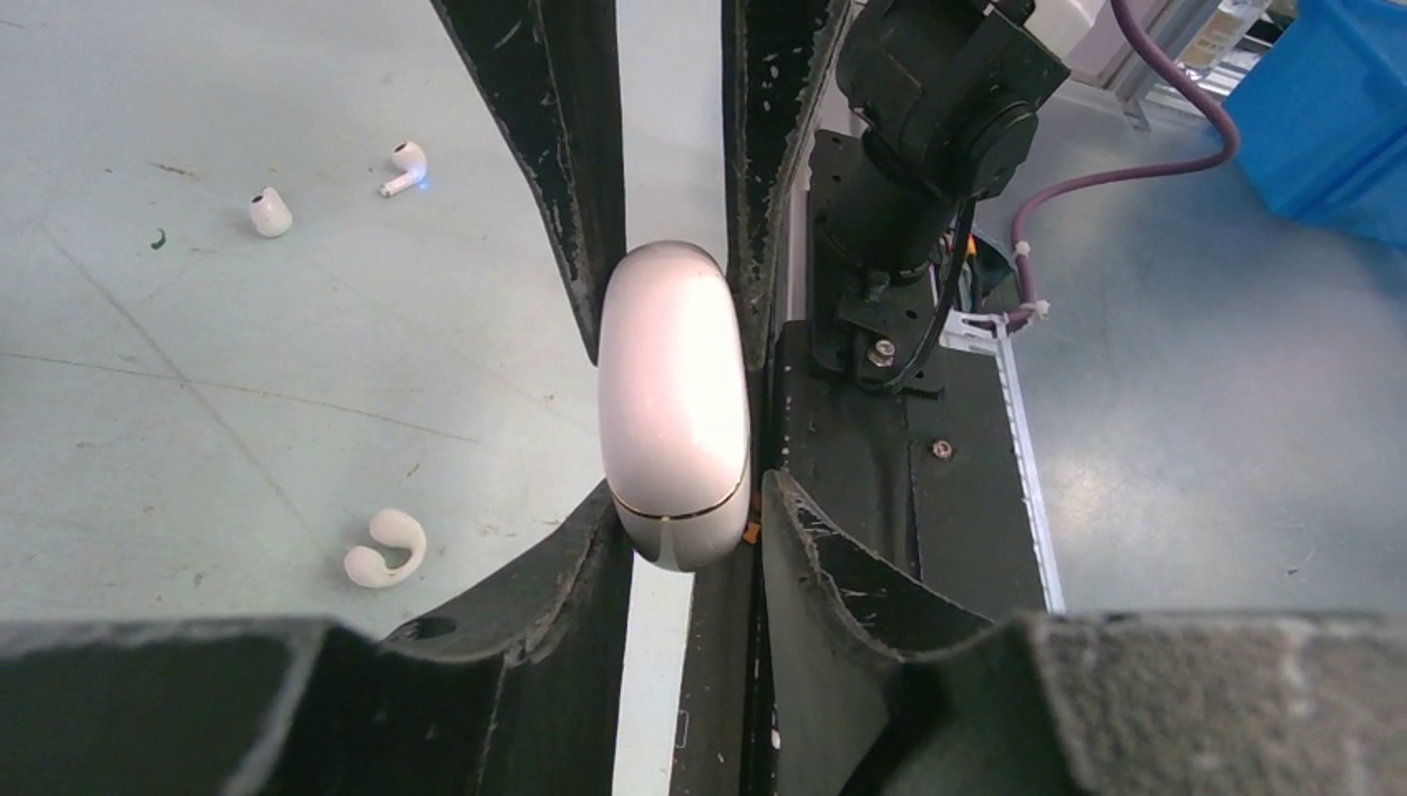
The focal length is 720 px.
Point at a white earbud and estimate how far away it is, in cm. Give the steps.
Location: (397, 531)
Opposite edges: (364, 585), (412, 518)
Span in the image = √((412 - 364)² + (585 - 518)²) = 82 px
Real span ≈ 2.7 cm
Distance = focal length · real span / span in the image = 720 · 2.7 / 82 = 23.7 cm
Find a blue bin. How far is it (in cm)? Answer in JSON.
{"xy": [1316, 106], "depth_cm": 52.9}
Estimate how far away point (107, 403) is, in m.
0.262
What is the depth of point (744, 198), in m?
0.110
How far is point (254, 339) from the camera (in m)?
0.291
